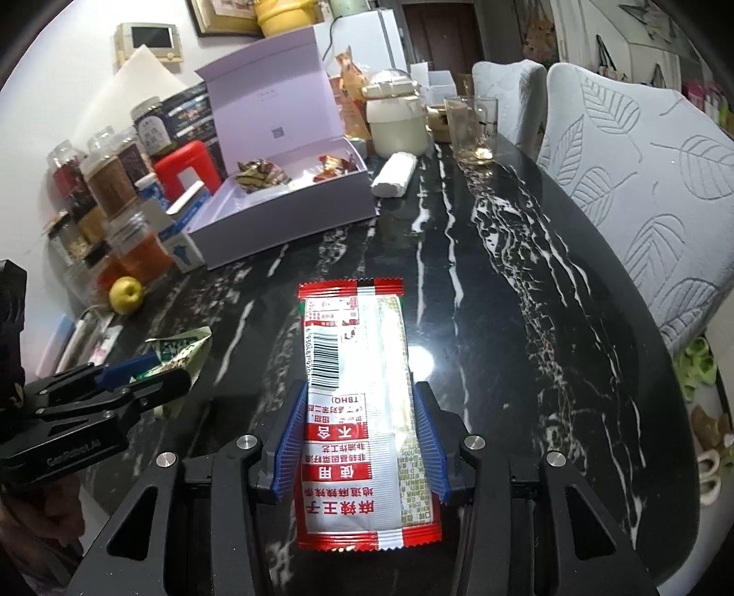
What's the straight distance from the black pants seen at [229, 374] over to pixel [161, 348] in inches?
I can't spot any black pants.
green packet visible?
Yes.
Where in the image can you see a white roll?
[394, 173]
